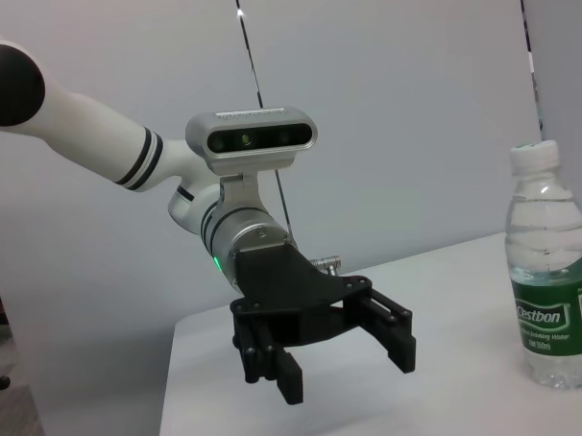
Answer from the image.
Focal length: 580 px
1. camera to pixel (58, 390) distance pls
Close to 84.8 centimetres.
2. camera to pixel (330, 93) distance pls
Close to 84.5 centimetres.
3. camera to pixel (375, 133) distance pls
Close to 86.1 centimetres.
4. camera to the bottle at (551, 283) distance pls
Close to 40.1 centimetres.
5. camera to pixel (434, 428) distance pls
Close to 41.1 centimetres.
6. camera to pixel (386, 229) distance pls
Close to 88.4 centimetres.
